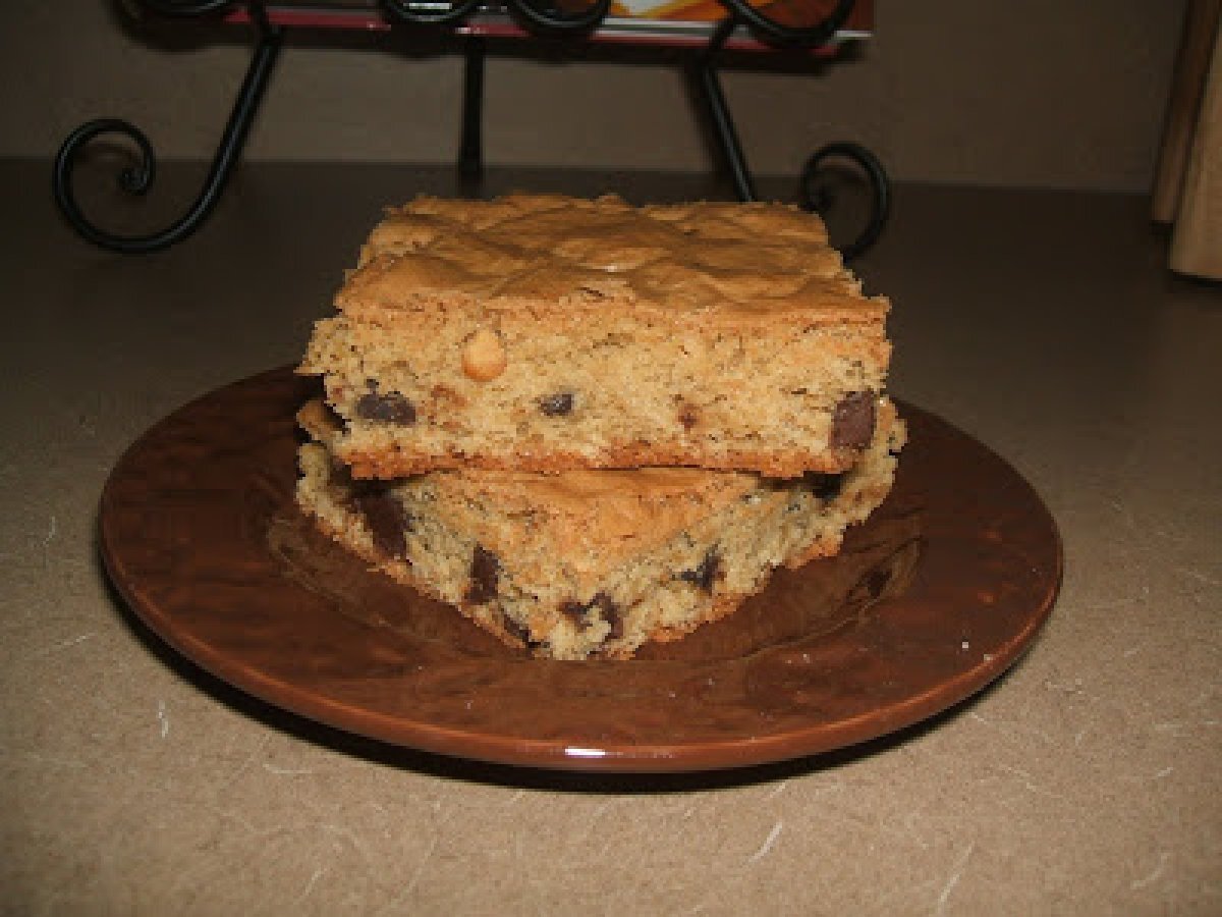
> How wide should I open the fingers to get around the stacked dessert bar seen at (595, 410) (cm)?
7.9
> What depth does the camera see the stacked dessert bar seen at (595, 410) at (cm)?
31.0
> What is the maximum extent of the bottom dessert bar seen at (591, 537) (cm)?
9.0
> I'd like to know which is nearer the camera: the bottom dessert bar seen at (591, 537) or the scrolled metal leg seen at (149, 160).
bottom dessert bar
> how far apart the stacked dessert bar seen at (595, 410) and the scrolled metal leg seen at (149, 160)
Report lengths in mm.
195
